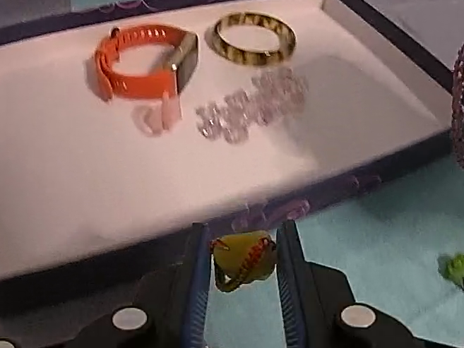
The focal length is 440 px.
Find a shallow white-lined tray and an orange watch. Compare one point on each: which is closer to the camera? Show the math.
Shallow white-lined tray: pixel (69, 183), depth ~ 20.7 cm
Orange watch: pixel (171, 75), depth ~ 25.0 cm
Comparison: 20.7 < 25.0
Closer to the camera: shallow white-lined tray
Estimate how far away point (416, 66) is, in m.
0.299
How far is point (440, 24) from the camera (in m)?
0.390
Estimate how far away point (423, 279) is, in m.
0.189
